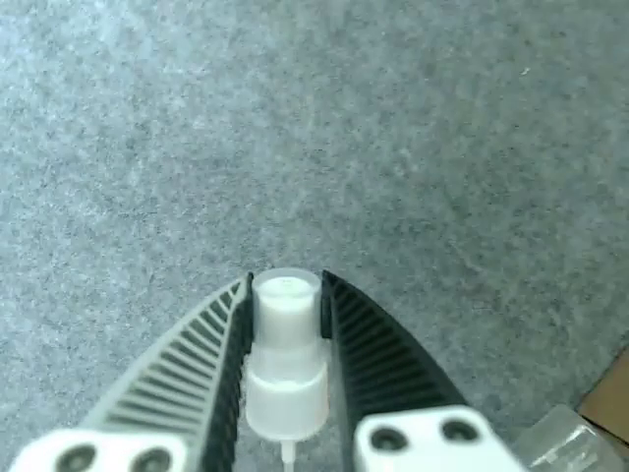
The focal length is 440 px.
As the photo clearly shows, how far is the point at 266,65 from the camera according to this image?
22.4 centimetres

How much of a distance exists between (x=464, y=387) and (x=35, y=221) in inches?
9.53

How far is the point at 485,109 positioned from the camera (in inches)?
9.09

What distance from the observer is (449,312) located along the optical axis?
240 mm

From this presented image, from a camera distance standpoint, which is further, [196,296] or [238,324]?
[196,296]

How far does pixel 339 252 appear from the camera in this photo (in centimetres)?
23.5

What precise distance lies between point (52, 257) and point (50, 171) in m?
0.04

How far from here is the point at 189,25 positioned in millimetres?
219

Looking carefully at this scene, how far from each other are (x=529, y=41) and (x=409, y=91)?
2.61 inches

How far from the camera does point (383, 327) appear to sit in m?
0.11

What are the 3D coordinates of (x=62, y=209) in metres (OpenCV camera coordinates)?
(-0.128, -0.017, 0.226)

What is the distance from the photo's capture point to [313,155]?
0.752 ft

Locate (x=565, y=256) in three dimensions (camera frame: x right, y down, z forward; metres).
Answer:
(0.136, 0.007, 0.240)

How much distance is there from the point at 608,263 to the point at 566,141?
7.0 centimetres

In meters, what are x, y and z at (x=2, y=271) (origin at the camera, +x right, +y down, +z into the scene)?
(-0.160, 0.014, 0.227)

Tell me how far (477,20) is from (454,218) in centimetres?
10.1

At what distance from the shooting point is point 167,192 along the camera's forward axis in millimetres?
227

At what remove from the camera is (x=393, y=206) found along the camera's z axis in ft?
0.77

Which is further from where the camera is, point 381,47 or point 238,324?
point 381,47

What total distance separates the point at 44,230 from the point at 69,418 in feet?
0.33
